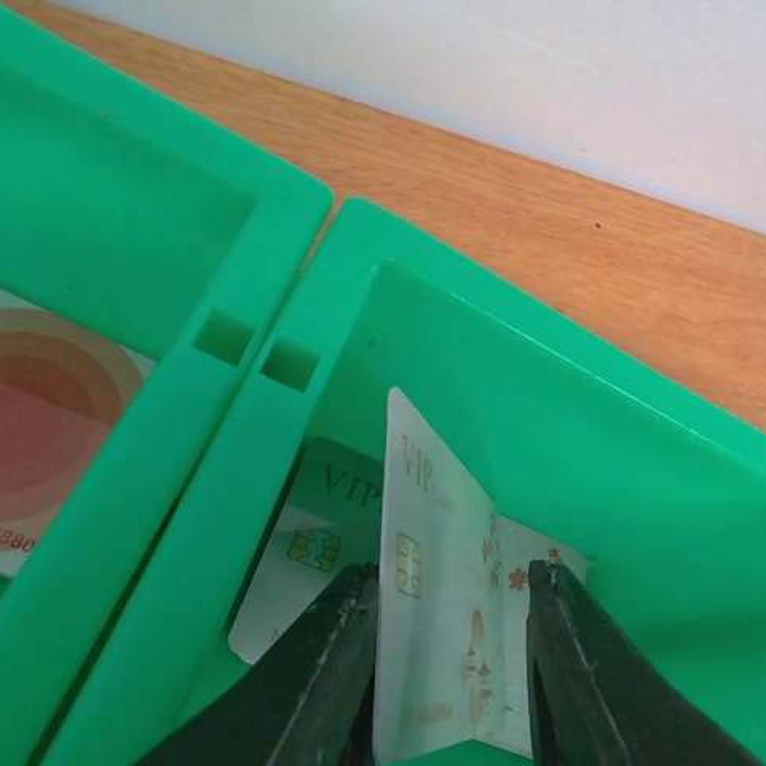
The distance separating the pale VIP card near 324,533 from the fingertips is 68 mm.
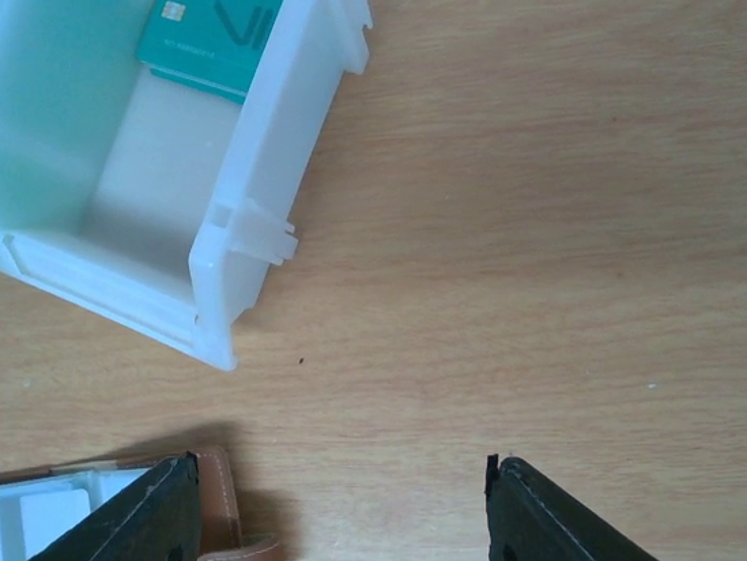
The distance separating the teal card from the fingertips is 230 mm.
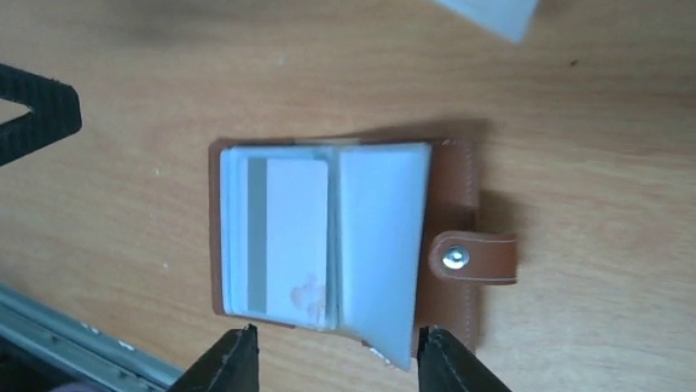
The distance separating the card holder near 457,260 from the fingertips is 106 mm.
